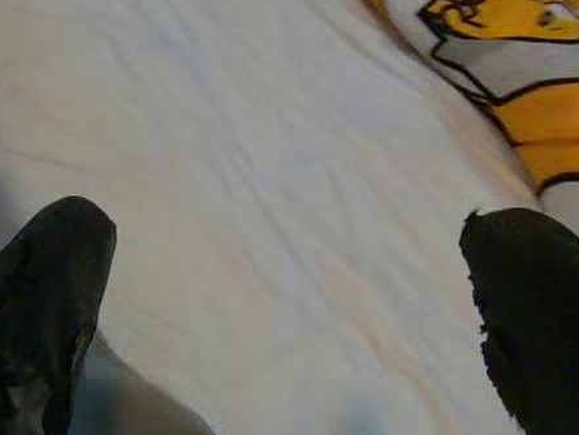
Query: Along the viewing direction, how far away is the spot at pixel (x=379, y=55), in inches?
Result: 16.5 inches.
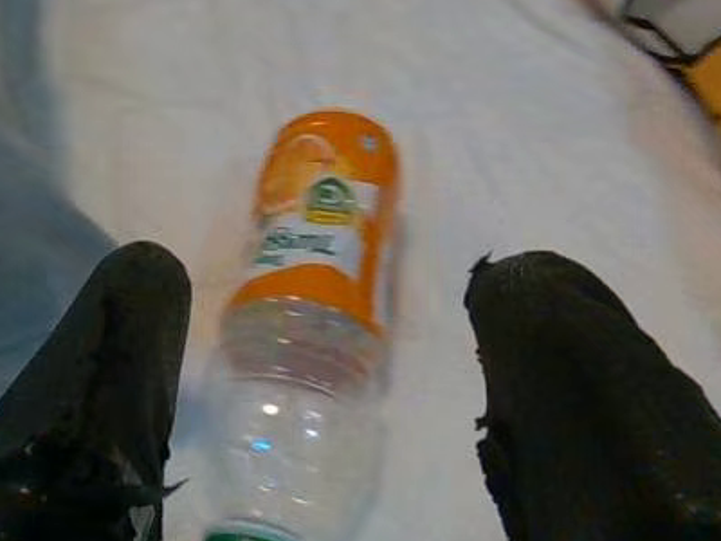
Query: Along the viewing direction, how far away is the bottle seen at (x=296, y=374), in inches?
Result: 9.6 inches.
